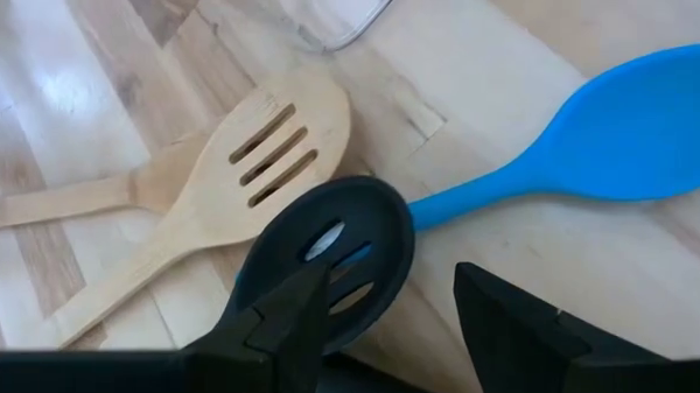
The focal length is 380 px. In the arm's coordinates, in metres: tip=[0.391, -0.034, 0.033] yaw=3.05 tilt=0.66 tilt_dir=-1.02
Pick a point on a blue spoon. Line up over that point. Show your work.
Blue spoon: pixel (632, 145)
Spot straight below the gripper: (401, 275)
Gap right in the picture ≈ 0.067 m
Gap up in the picture ≈ 0.039 m
Picture right, in the arm's axes = (cos(yaw), sin(yaw)) = (cos(3.05), sin(3.05)) = (-0.996, 0.091)
Picture up, in the arm's axes = (-sin(yaw), cos(yaw)) = (-0.091, -0.996)
Move = gap right × picture right + gap up × picture up = 0.067 × (-0.996, 0.091) + 0.039 × (-0.091, -0.996) = (-0.070, -0.033) m
Target = tip + move = (0.391, -0.034) + (-0.070, -0.033) = (0.321, -0.067) m
Length of the move = √((-0.070)² + (-0.033)²) = 0.077 m
Already lined up (within 0.02 m)? 0.077 ≥ 0.02, so no
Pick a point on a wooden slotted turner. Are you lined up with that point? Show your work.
Wooden slotted turner: pixel (272, 153)
Spot straight below the gripper: (401, 275)
Gap right in the picture ≈ -0.065 m
Gap up in the picture ≈ 0.052 m
Picture right, in the arm's axes = (cos(yaw), sin(yaw)) = (cos(3.05), sin(3.05)) = (-0.996, 0.091)
Picture up, in the arm's axes = (-sin(yaw), cos(yaw)) = (-0.091, -0.996)
Move = gap right × picture right + gap up × picture up = -0.065 × (-0.996, 0.091) + 0.052 × (-0.091, -0.996) = (0.060, -0.058) m
Target = tip + move = (0.391, -0.034) + (0.060, -0.058) = (0.451, -0.092) m
Length of the move = √(0.060² + (-0.058)²) = 0.083 m
Lined up (within 0.02 m)? 0.083 ≥ 0.02, so no
